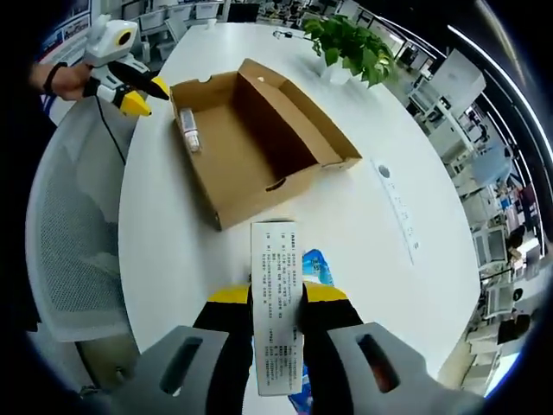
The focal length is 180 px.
In this image, which is closer: the slim white printed carton at 276,298 or the spot at pixel 308,124?
=> The slim white printed carton at 276,298.
In this image, which is closer: the spot at pixel 418,124 or the spot at pixel 138,175?
=> The spot at pixel 138,175.
In this image, which is closer: the open brown cardboard shoe box at 233,151 or the spot at pixel 213,290?
=> The spot at pixel 213,290.
In this image, which is closer: the spot at pixel 416,244 or the spot at pixel 259,219?
=> The spot at pixel 259,219.
